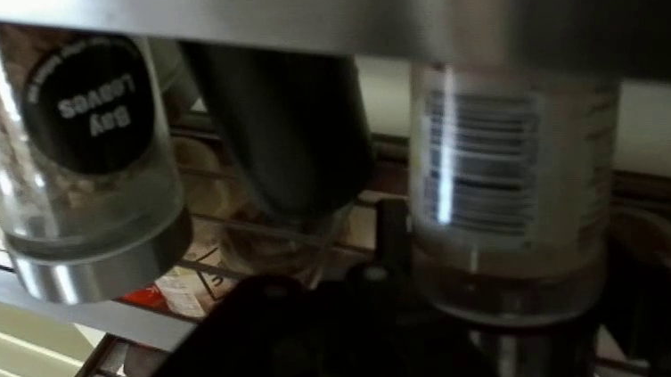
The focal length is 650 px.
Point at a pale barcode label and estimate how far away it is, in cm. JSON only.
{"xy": [479, 127], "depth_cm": 11.6}
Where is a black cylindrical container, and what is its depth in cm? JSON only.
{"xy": [282, 96], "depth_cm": 14.8}
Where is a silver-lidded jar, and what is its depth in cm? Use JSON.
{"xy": [52, 87], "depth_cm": 13.0}
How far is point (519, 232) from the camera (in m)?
0.124
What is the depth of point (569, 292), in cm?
13.0
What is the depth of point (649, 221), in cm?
19.8
